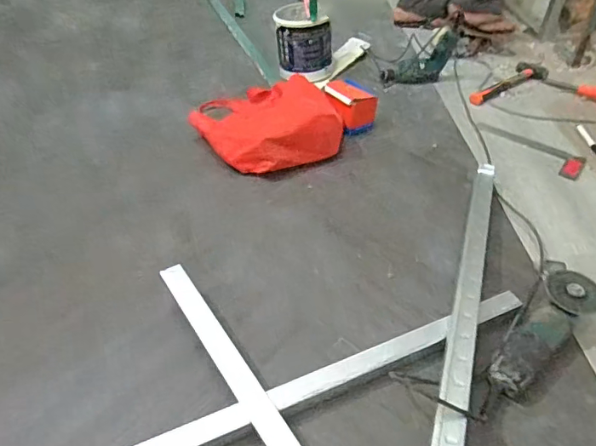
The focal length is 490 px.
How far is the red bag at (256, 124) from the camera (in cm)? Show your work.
Opposite edges: (210, 146), (335, 110)
Actual size ≈ 35.0 cm
Size in the image = √((335 − 210)² + (146 − 110)²) = 130 px
Distance from the camera = focal length × actual size / size in the image = 490 × 35.0 / 130 = 131.9 cm
